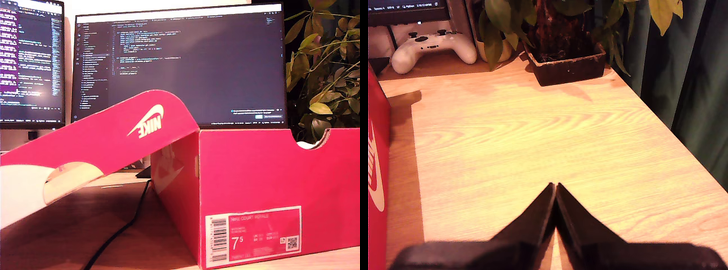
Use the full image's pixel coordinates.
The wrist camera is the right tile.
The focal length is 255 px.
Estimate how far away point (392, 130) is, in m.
0.357
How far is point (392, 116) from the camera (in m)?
0.385
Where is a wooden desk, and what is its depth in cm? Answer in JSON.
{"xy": [537, 141], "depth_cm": 32.7}
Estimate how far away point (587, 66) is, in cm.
42.4
